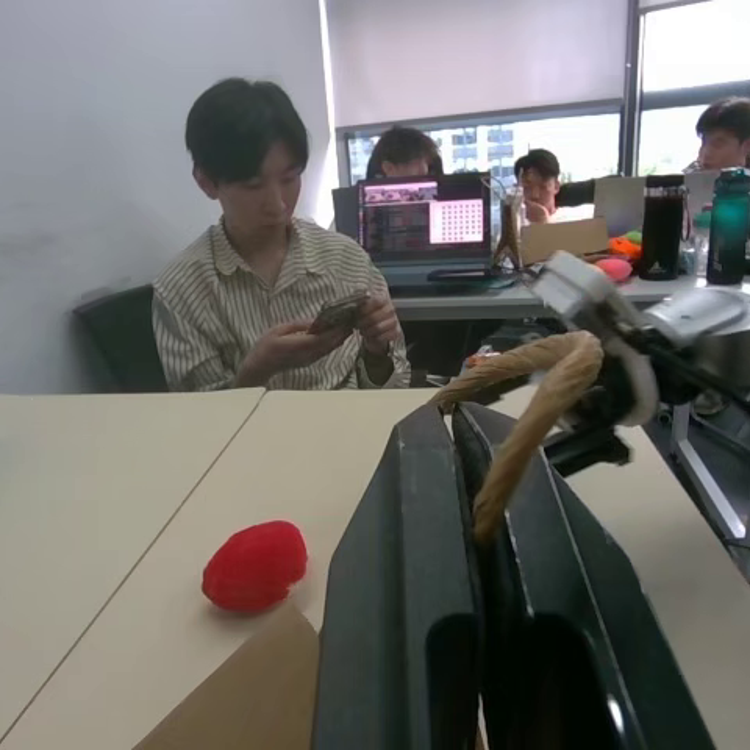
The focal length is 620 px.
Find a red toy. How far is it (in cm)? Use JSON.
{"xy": [253, 566], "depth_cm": 41.2}
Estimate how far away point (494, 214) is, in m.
1.506
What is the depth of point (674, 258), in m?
1.218
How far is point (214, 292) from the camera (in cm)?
108.7
